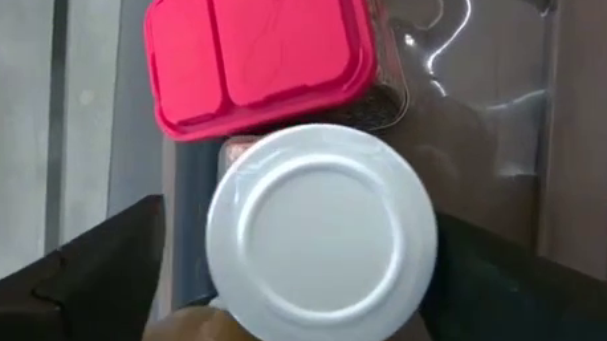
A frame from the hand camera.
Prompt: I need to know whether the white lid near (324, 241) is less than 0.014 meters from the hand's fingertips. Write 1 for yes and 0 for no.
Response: 0

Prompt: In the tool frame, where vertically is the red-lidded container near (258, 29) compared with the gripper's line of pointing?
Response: 0.044 meters up

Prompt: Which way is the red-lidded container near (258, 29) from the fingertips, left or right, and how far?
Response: 0.006 meters left

